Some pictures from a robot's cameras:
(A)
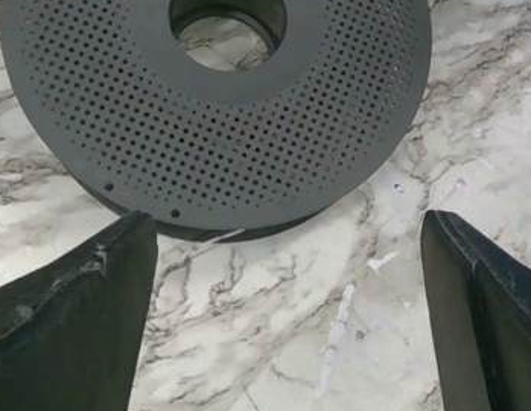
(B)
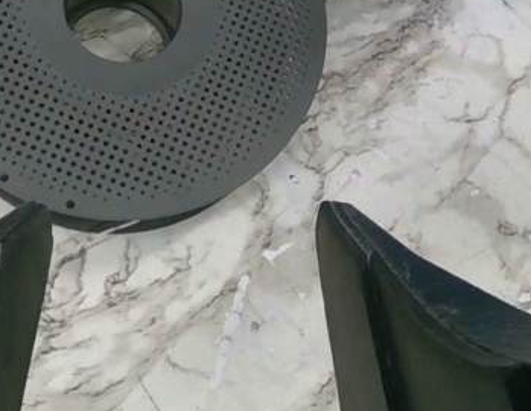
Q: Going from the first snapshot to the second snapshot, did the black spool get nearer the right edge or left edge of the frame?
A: Left edge.
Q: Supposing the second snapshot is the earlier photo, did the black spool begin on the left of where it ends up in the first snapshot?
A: Yes.
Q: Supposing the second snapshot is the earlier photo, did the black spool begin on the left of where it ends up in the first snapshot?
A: Yes.
